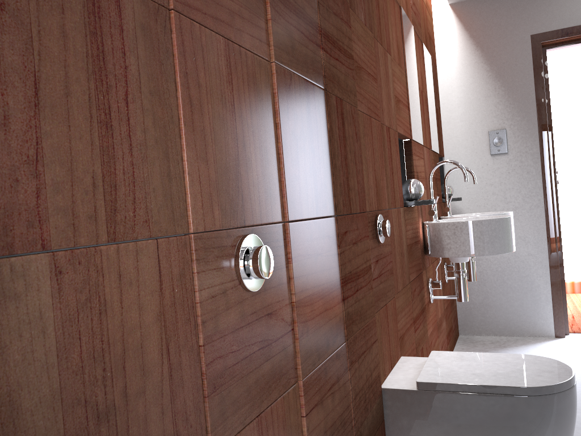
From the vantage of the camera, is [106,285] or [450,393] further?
[450,393]

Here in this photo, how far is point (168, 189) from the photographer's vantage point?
0.68 meters

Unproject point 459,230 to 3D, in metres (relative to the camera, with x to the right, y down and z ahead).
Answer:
(0.39, 0.03, 1.15)

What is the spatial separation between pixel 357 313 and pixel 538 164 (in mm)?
537

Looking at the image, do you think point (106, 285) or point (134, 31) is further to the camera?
point (134, 31)

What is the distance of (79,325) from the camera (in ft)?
1.72

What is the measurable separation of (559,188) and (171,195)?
0.83 metres

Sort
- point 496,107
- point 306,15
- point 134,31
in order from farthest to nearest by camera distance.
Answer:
point 306,15
point 496,107
point 134,31

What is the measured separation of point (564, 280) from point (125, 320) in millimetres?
912

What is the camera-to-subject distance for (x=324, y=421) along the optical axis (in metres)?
1.10

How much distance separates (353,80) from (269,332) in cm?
66

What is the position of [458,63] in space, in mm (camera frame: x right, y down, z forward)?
(379, -347, 1135)

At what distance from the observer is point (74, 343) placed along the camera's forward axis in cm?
52

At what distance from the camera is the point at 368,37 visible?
121 centimetres

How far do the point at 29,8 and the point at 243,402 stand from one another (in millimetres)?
615

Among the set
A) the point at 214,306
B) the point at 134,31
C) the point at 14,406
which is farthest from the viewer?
the point at 214,306

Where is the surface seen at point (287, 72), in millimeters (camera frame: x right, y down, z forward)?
(-5, -303, 1053)

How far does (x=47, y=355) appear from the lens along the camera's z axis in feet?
1.60

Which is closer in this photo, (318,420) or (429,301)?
(318,420)

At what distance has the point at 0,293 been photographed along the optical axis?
448mm

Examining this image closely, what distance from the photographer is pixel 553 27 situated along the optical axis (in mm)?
1056

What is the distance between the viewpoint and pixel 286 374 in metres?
0.96

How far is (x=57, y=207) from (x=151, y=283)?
0.54 ft
